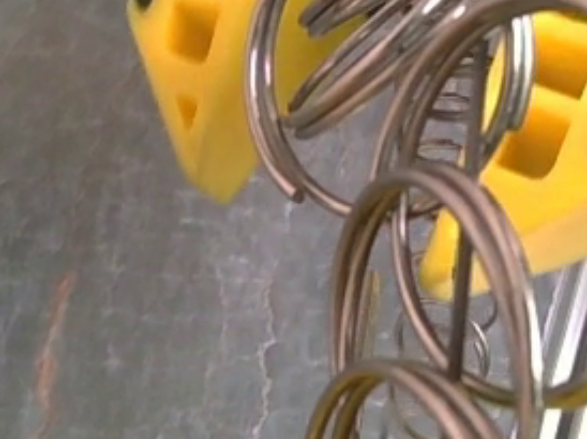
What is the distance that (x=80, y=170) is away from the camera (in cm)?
37.5

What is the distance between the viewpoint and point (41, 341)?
339 millimetres

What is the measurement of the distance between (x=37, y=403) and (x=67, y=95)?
14.2 centimetres

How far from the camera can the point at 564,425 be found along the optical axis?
0.35 m

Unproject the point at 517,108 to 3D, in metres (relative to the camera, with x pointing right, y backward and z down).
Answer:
(0.033, -0.122, -0.017)

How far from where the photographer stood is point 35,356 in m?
0.34

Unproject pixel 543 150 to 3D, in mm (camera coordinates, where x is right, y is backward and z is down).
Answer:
(38, -126, -10)

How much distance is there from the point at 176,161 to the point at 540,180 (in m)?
0.27

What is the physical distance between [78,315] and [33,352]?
0.070ft

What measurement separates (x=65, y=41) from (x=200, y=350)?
166 mm

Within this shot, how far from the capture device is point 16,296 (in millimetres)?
346

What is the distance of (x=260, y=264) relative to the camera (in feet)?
1.19

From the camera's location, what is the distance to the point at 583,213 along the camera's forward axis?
0.12m

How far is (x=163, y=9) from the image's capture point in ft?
0.51

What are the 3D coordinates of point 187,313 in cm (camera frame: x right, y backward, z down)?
(-4.3, -35.0, 3.8)

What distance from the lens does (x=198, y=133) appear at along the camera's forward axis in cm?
15.3

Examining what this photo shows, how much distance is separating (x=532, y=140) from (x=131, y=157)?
10.89 inches

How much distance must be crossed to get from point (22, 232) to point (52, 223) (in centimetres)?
1.2
